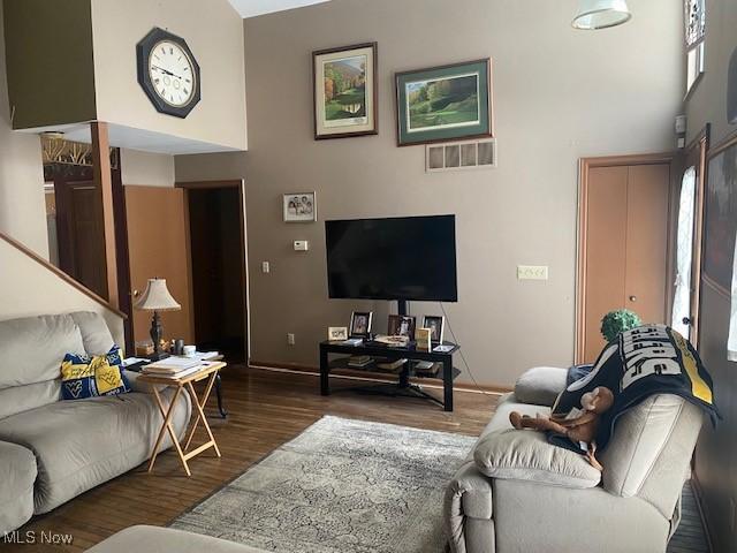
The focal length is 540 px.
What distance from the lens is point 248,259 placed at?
6023 millimetres

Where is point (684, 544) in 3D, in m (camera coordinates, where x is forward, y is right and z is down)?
(2.55, 1.50, 1.27)

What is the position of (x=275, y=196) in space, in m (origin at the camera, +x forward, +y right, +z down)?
(5.79, -1.00, -0.86)

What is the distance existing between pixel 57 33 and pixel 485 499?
4.60 meters

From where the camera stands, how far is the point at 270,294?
19.4 ft

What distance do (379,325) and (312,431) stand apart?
1550mm

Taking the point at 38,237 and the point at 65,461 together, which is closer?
the point at 65,461

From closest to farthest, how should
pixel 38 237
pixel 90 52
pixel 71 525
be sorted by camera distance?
pixel 71 525
pixel 90 52
pixel 38 237

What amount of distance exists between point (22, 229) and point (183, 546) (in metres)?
4.08

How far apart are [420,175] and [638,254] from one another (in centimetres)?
201

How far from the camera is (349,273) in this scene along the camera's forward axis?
504 cm

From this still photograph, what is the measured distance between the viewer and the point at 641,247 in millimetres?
4445

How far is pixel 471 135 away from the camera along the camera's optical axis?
4.86 metres

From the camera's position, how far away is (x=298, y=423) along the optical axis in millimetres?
4289

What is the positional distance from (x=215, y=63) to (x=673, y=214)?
4462 millimetres

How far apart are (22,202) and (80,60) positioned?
1.43 meters

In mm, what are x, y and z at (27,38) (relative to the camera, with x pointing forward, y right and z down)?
(4438, -2821, -1965)

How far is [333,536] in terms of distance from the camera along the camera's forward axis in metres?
2.69

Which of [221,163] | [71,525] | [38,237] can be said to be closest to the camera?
[71,525]

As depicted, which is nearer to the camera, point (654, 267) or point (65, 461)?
point (65, 461)

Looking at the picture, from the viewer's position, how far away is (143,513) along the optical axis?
2.94 metres

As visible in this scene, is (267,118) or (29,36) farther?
(267,118)

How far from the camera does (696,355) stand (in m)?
2.32
